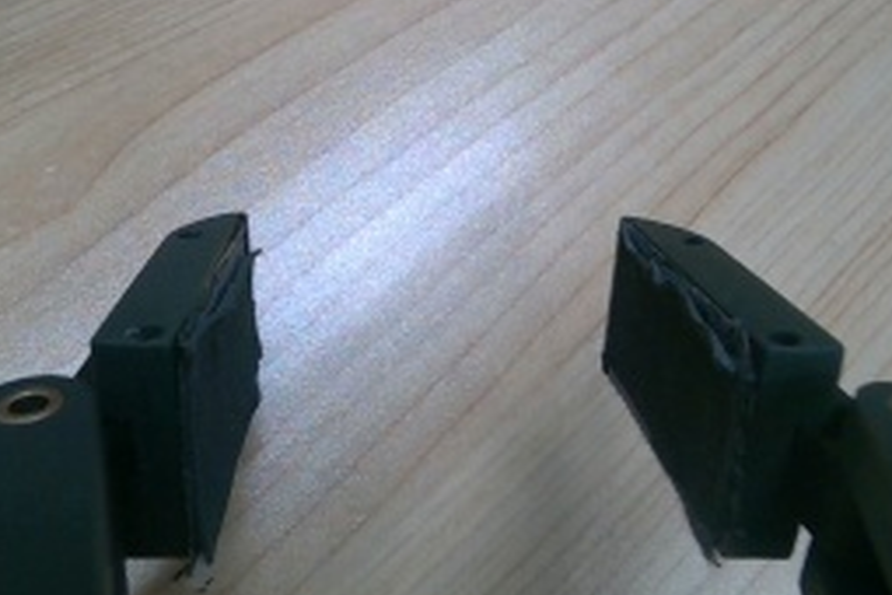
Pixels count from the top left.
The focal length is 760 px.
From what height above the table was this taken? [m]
0.113 m
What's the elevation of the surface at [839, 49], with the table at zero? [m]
0.000 m
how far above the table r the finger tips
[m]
0.018 m
